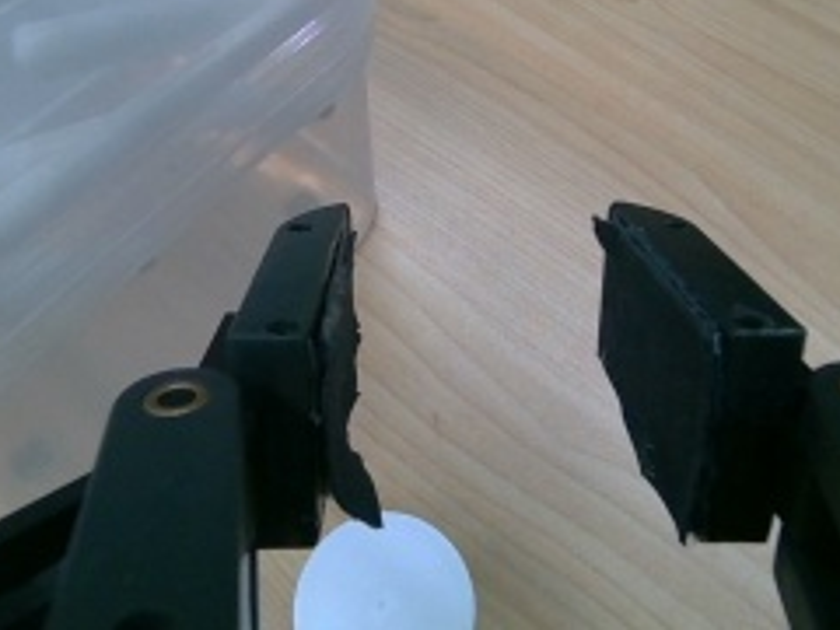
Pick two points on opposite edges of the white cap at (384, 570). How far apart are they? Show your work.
True size ~ 3.5 cm
Edge pixels: (306, 570), (463, 570)
Size in pixels = 463 - 306 = 157 px
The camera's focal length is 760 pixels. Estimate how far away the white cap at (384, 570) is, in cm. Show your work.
Distance = focal length * true size / size in pixels = 760 * 3.5 / 157 = 16.9 cm
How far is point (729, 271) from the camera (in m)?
0.081
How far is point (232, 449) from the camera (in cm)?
6.2
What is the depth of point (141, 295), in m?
0.241
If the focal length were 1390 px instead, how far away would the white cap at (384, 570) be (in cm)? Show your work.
Distance = focal length * true size / size in pixels = 1390 * 3.5 / 157 = 31.0 cm
